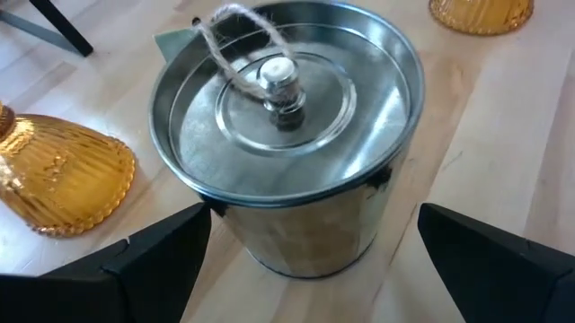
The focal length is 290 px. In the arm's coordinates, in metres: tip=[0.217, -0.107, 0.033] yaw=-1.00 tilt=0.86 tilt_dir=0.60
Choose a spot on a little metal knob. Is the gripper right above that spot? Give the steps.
Little metal knob: at (278, 81)
Spot straight below the gripper: (313, 243)
Error right in the picture ≈ -0.011 m
Error up in the picture ≈ 0.022 m
Picture right, in the arm's axes = (cos(yaw), sin(yaw)) = (cos(-1.00), sin(-1.00)) = (0.540, -0.841)
Picture up, in the arm's axes = (-sin(yaw), cos(yaw)) = (0.841, 0.540)
Move = error right × picture right + error up × picture up = -0.011 × (0.540, -0.841) + 0.022 × (0.841, 0.540) = (0.013, 0.021) m
New position = tip + move = (0.217, -0.107) + (0.013, 0.021) = (0.230, -0.086) m
Distance to move = √(0.013² + 0.021²) = 0.025 m
Lined up (within 0.02 m)? 0.025 ≥ 0.02, so no
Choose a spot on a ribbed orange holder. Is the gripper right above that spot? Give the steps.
Ribbed orange holder: at (58, 179)
Spot straight below the gripper: (313, 243)
Error right in the picture ≈ -0.129 m
Error up in the picture ≈ 0.028 m
Picture right, in the arm's axes = (cos(yaw), sin(yaw)) = (cos(-1.00), sin(-1.00)) = (0.540, -0.841)
Picture up, in the arm's axes = (-sin(yaw), cos(yaw)) = (0.841, 0.540)
Move = error right × picture right + error up × picture up = -0.129 × (0.540, -0.841) + 0.028 × (0.841, 0.540) = (-0.046, 0.124) m
New position = tip + move = (0.217, -0.107) + (-0.046, 0.124) = (0.171, 0.017) m
Distance to move = √((-0.046)² + 0.124²) = 0.132 m
Lined up (within 0.02 m)? 0.132 ≥ 0.02, so no
